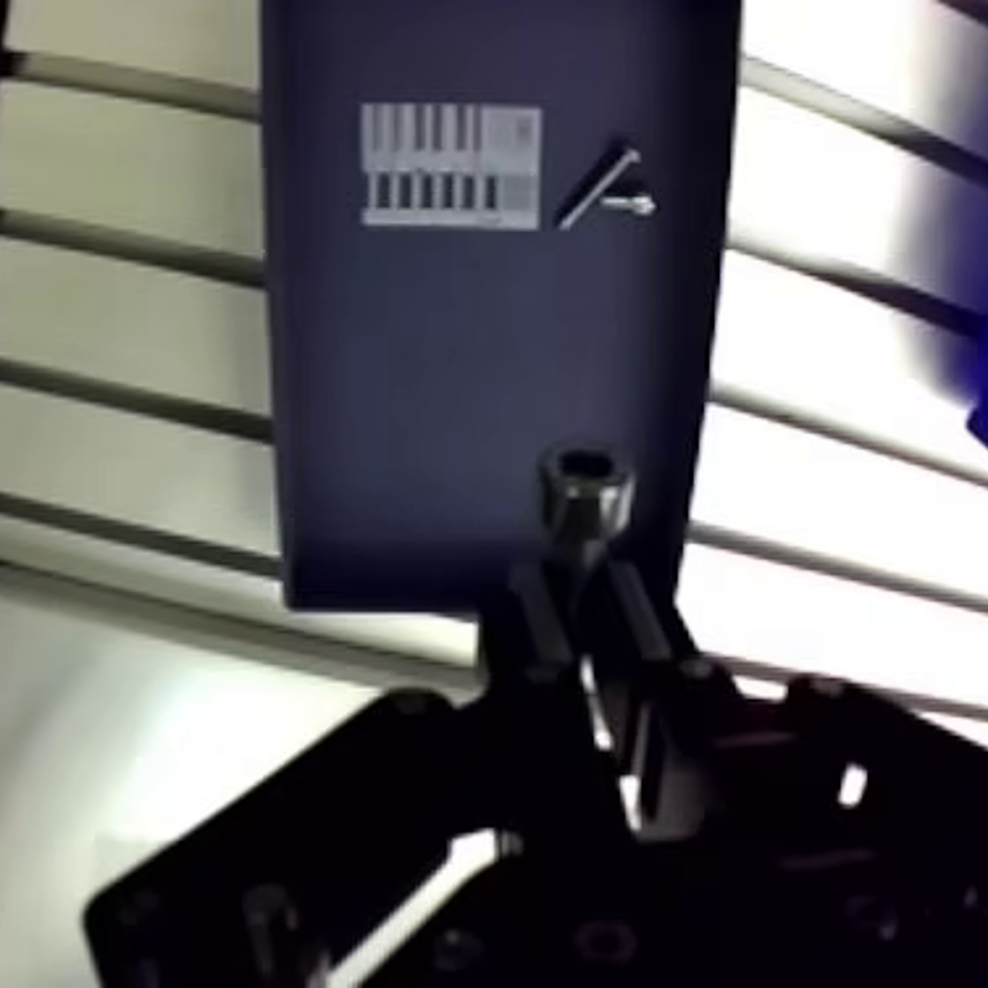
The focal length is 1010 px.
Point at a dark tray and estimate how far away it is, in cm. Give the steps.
Pixel: (490, 340)
Edges: (271, 306), (713, 306)
Apparent span = 713 − 271 = 442 px
True span ≈ 12.7 cm
Depth = focal length × true span / apparent span = 1010 × 12.7 / 442 = 29.0 cm
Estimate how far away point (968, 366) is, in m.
0.305
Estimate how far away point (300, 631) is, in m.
0.359
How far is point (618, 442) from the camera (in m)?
0.315
